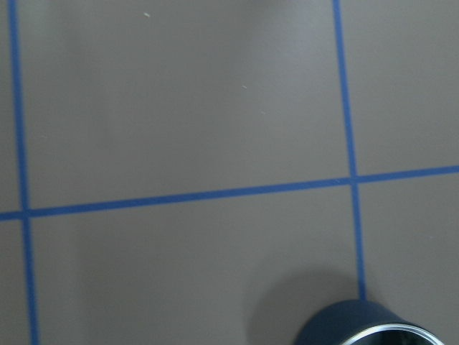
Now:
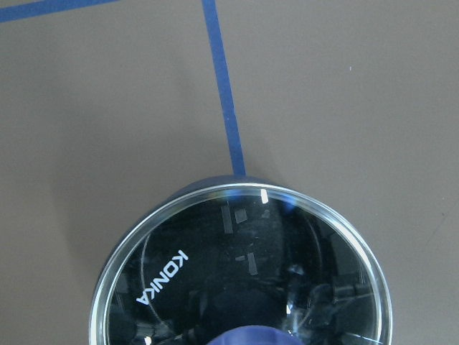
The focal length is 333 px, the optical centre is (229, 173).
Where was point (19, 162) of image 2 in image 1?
[243, 286]
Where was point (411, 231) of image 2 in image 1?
out of view
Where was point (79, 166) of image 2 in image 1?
[280, 290]
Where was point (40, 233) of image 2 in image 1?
[249, 332]
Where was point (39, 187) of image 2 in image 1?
[253, 302]
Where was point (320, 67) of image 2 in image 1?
[424, 238]
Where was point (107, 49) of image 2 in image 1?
[305, 221]
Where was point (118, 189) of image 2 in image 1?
[301, 306]
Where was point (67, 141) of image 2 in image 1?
[275, 274]
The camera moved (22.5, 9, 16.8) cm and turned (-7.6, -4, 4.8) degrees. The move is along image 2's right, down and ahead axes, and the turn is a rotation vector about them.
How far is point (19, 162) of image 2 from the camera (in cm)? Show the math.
In image 1: (243, 286)
Lens distortion: small
Corrected for the turn = (243, 286) rotated by (7.6, 4, -4.8) degrees = (273, 237)
Shift in x = 273 - 19 = 254 px
Pixels from centre = 273 - 229 = 44 px
Depth = (focal length * move right - pixels from centre * move ahead) / shift = (333 * 22.5 - 44 * 16.8) / 254 = (7492.5 - 739.2) / 254 = 6753.3 / 254 = 26.6 cm
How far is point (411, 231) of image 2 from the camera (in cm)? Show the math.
In image 1: out of view, so can't triangulate
Depth by eye ≈ 28.7 cm
